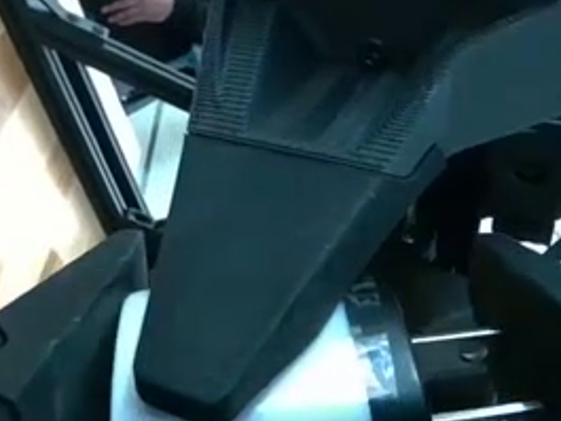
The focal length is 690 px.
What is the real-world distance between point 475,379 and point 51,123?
0.511 metres

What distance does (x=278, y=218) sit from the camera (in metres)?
0.080

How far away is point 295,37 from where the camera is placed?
10.0 centimetres

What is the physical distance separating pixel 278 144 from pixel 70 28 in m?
0.450

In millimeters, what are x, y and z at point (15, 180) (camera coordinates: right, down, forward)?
(-184, -21, 464)

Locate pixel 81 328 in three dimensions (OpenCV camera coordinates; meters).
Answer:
(-0.022, 0.013, 0.074)

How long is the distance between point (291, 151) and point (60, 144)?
0.513 metres

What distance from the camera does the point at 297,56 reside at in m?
0.097

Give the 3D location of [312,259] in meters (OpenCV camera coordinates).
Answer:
(0.003, 0.005, 0.078)

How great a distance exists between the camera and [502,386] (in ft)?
0.311

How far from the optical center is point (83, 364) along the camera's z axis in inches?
2.97

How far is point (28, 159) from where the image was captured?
0.494 m

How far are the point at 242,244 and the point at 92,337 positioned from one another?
20 millimetres

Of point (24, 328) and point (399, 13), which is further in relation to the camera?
point (399, 13)

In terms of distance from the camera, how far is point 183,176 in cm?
8.6

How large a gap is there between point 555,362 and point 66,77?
1.692 feet

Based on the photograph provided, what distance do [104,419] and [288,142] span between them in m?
0.040

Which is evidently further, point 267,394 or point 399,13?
point 399,13

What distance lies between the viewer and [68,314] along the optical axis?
0.076 metres

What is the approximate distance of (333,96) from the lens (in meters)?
0.092

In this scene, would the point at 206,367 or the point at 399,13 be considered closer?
the point at 206,367
